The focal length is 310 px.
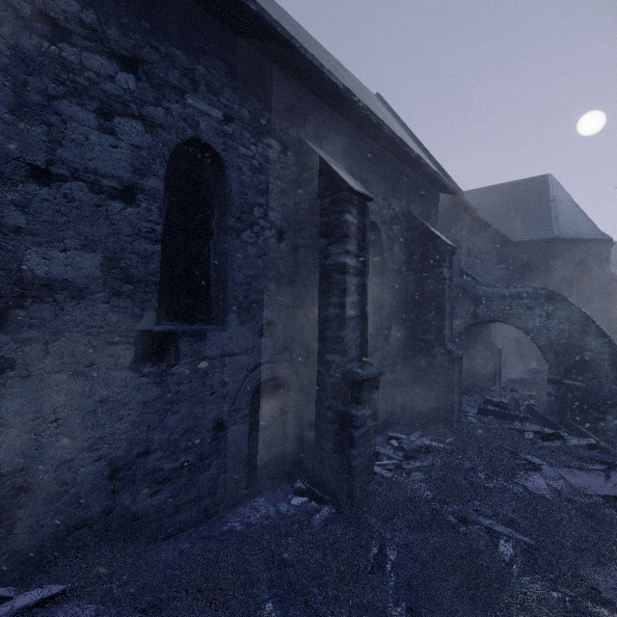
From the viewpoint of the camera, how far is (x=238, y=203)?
473 centimetres

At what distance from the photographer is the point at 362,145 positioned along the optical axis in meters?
7.01

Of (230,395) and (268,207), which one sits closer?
(230,395)

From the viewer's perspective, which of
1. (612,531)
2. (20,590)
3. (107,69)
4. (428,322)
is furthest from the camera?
(428,322)

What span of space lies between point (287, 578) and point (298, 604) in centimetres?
42

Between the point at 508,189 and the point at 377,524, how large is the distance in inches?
918

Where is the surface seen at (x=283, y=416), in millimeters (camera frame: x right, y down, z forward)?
(-440, 1942, 5523)

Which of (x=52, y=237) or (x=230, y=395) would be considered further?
(x=230, y=395)

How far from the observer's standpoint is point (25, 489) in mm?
3076

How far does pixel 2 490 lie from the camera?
2.96 metres

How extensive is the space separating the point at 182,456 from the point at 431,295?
6741 millimetres

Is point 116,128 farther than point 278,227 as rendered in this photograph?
No

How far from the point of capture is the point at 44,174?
3.11 meters

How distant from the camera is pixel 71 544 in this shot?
329 cm

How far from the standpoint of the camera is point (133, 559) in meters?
3.30

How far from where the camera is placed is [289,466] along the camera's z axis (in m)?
5.52

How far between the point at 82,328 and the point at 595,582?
638 cm

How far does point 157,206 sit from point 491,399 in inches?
406

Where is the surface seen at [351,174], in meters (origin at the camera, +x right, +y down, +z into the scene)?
(0.94, -2.94, 6.73)

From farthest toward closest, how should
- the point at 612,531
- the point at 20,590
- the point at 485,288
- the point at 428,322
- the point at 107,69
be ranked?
the point at 485,288 > the point at 428,322 > the point at 612,531 > the point at 107,69 > the point at 20,590

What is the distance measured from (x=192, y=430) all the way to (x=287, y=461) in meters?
2.06

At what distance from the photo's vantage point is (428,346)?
816cm

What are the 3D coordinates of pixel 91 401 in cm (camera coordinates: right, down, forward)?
(-243, 104, 345)
